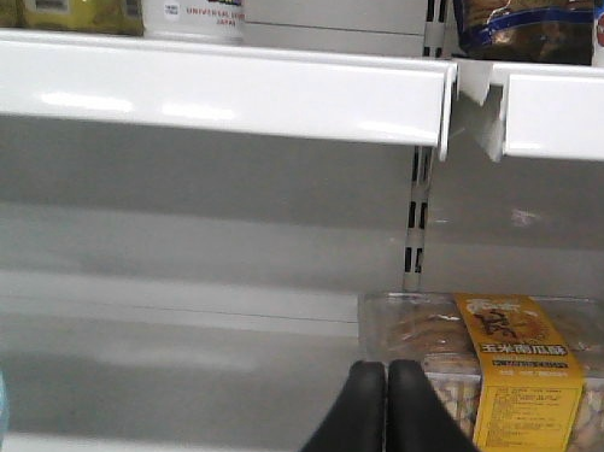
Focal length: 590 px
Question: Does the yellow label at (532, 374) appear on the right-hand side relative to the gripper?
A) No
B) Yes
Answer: B)

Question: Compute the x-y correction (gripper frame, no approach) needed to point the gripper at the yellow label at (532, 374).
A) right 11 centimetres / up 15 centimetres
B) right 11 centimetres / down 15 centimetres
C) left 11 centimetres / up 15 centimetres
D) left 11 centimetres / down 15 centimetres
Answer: B)

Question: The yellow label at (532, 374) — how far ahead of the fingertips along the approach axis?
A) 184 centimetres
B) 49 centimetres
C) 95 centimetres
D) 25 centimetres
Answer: D)

